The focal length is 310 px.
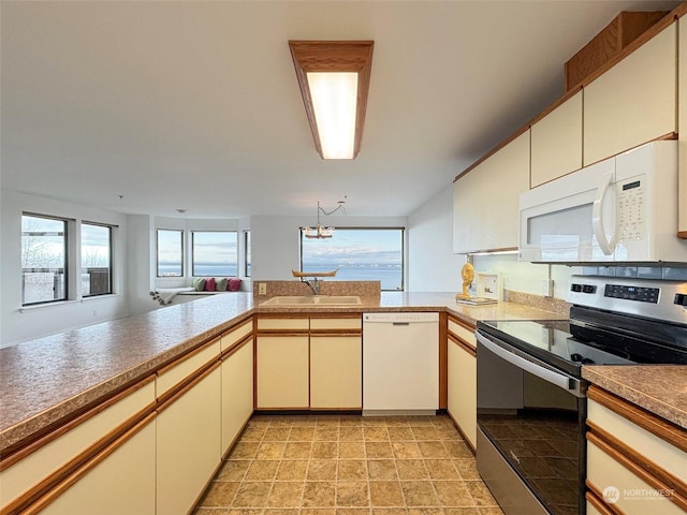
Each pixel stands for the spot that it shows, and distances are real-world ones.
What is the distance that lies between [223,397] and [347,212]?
19.1 feet

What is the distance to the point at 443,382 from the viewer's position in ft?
7.93

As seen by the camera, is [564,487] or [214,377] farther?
[214,377]

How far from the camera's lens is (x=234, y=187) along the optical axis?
4.55 meters

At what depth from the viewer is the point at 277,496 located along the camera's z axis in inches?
65.5

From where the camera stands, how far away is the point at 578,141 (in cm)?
140

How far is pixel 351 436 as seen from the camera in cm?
222

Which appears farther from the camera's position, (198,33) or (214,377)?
(214,377)

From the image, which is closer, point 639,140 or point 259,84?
point 639,140

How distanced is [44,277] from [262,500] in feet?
20.8

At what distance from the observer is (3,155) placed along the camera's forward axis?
3.12m

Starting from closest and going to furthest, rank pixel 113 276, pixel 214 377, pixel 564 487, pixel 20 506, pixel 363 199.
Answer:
pixel 20 506
pixel 564 487
pixel 214 377
pixel 363 199
pixel 113 276

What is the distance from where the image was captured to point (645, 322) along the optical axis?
1.21m

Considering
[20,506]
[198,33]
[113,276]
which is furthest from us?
[113,276]

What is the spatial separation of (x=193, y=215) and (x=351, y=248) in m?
4.04

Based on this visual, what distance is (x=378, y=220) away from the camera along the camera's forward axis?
7949 millimetres

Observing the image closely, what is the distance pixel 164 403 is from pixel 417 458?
1557mm

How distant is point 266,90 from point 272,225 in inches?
239

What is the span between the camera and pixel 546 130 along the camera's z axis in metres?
1.62

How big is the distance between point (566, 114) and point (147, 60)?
2.09m

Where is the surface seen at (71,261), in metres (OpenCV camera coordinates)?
(-5.25, 0.07, 6.00)

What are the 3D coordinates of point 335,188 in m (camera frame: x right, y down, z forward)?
(-0.12, -1.03, 4.62)

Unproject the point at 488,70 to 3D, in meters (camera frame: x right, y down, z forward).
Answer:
(0.77, -0.99, 1.64)
